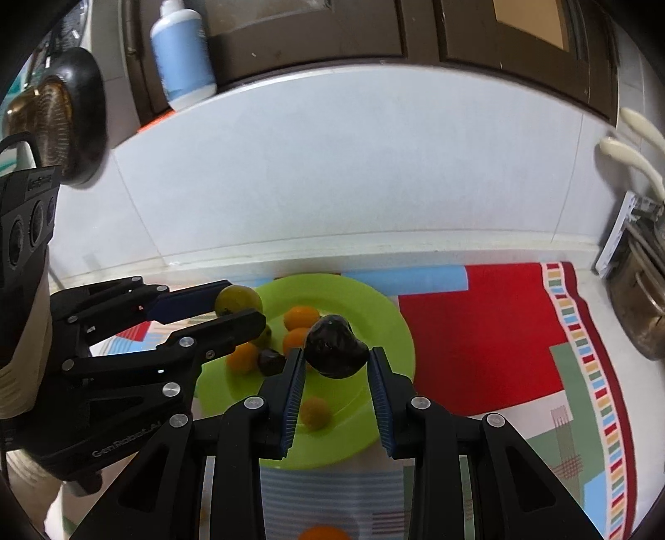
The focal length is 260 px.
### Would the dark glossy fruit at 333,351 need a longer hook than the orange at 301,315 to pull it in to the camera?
no

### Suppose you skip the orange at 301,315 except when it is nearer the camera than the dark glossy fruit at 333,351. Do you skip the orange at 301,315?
yes

